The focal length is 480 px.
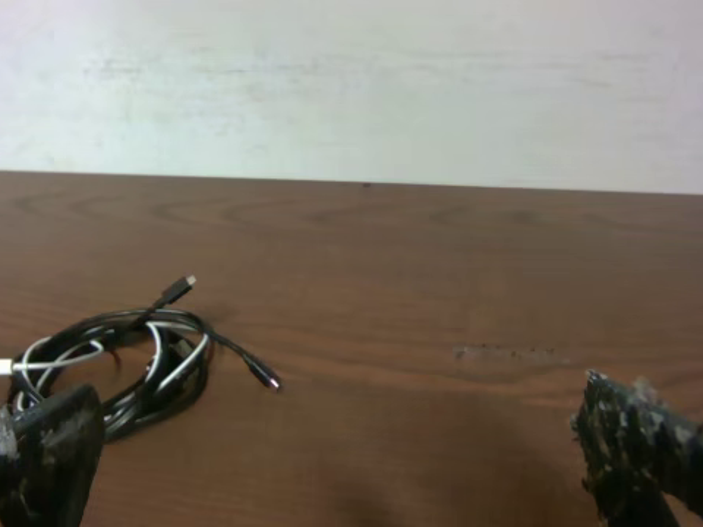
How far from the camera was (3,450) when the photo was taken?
0.07 m

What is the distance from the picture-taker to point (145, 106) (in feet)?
1.97

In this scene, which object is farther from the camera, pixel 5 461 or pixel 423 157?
pixel 423 157

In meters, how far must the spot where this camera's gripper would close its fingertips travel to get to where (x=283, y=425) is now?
0.22

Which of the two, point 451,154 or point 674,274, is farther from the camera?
point 451,154

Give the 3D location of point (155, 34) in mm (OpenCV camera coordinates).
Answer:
(-233, -273, 552)

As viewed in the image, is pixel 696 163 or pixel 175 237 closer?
pixel 175 237

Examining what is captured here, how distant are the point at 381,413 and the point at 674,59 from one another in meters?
0.48

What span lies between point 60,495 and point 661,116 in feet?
2.03

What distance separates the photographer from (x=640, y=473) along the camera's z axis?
7.4cm

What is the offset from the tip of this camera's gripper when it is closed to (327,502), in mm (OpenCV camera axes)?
(-9, 94, 159)

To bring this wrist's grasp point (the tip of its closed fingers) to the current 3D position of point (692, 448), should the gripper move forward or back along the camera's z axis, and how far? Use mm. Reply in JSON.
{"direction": "back", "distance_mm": 29}

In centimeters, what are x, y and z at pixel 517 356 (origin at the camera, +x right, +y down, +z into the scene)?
(11.8, 6.6, 34.3)

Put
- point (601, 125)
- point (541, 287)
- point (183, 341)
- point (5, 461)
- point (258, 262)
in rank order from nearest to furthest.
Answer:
point (5, 461) < point (183, 341) < point (541, 287) < point (258, 262) < point (601, 125)

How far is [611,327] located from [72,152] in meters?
0.69

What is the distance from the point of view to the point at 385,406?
0.31 m

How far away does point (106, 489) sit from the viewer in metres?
0.26

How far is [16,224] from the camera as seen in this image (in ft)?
1.76

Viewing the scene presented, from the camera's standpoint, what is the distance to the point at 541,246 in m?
0.47

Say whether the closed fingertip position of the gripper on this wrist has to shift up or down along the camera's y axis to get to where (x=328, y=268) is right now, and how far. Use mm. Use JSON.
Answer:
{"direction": "up", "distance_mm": 30}

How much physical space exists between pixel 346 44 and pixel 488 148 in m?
0.20

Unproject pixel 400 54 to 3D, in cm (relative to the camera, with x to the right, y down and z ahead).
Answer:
(5.4, -23.2, 52.9)

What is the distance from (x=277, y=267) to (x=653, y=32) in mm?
444

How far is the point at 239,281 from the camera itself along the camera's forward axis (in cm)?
43.2

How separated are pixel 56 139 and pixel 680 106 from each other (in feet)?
2.54

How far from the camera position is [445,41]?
51.6 cm

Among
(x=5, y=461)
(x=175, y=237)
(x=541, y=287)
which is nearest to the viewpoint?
(x=5, y=461)
